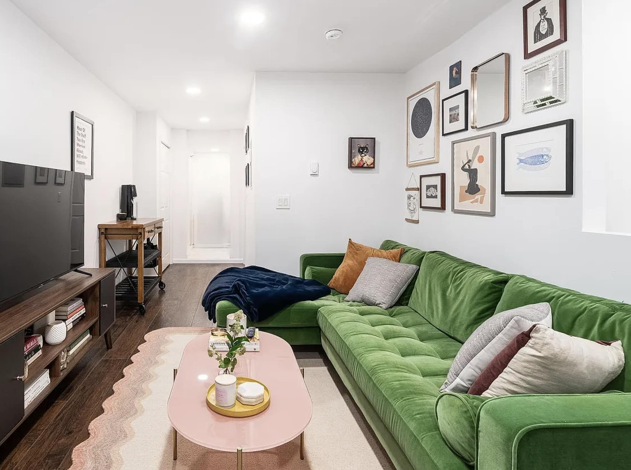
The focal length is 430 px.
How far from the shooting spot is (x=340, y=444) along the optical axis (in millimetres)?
2099

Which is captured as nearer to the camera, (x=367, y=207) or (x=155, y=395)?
(x=155, y=395)

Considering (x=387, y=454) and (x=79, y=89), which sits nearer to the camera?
(x=387, y=454)

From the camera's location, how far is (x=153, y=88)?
4672 millimetres

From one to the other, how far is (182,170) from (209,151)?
0.62 metres

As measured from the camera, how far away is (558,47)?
224 cm

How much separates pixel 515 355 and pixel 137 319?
359cm

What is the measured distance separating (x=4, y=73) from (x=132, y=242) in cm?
294

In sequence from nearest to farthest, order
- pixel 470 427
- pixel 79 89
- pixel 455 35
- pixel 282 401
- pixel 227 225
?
1. pixel 470 427
2. pixel 282 401
3. pixel 455 35
4. pixel 79 89
5. pixel 227 225

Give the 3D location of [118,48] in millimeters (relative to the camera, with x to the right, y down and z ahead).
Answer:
(-1603, -1516, 3385)

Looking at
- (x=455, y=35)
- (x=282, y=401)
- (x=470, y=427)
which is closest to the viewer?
(x=470, y=427)

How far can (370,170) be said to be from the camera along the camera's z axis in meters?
4.20

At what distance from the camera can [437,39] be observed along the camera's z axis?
3.27m

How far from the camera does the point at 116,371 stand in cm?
289

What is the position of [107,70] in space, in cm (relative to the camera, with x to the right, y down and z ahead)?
(-200, -158, 400)

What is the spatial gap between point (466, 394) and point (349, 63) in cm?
321

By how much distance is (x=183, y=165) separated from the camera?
737cm

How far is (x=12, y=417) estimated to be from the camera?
1.84m

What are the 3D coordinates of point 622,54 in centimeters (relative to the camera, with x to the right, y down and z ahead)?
(150, -88, 210)

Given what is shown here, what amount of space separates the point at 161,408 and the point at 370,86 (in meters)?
3.33

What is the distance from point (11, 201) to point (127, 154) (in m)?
3.53

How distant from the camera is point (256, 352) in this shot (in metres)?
2.27

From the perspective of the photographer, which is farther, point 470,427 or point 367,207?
point 367,207
